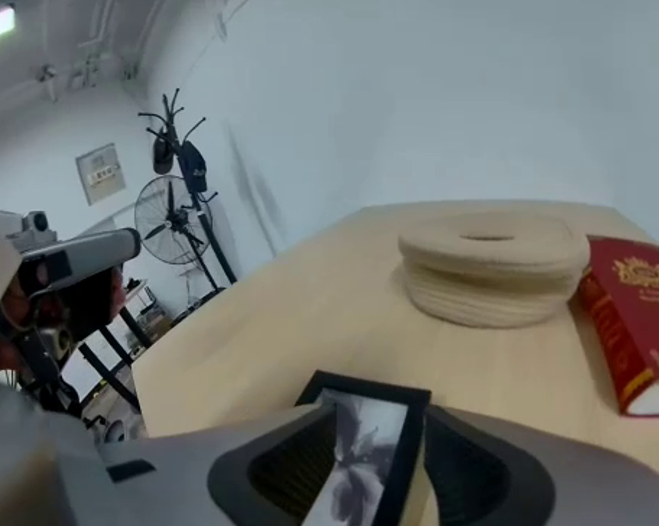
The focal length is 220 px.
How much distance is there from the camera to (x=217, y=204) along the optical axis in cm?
188.5

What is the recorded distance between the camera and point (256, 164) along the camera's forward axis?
52.46 inches

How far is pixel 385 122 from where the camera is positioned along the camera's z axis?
0.770 m

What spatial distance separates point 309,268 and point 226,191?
154.3 cm

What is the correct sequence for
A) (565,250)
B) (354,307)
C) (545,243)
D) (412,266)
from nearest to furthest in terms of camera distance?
(565,250) < (545,243) < (412,266) < (354,307)

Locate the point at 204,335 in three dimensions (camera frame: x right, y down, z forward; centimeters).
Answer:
(-23.7, 12.6, 37.7)

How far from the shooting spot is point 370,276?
1.208 ft

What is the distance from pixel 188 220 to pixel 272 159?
1.161m

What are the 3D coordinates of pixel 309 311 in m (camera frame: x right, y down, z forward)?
(-0.031, 0.073, 0.330)

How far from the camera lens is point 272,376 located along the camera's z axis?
0.758 ft

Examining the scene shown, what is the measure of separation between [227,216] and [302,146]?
1088 millimetres

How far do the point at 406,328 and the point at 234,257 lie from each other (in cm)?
219.5

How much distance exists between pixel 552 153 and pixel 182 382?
3.450 feet

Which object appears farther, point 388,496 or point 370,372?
point 370,372

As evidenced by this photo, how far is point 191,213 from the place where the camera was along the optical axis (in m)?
1.876

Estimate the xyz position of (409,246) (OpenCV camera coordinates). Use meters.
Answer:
(0.083, -0.019, 0.220)

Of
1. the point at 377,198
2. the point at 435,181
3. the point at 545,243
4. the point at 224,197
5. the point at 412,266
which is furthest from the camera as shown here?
the point at 224,197

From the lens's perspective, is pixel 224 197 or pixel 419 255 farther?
pixel 224 197

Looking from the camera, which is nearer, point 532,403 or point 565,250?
point 532,403

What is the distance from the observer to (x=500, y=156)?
560 mm

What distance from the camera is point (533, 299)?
0.480ft

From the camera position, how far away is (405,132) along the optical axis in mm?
741

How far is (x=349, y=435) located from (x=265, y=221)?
1554 mm
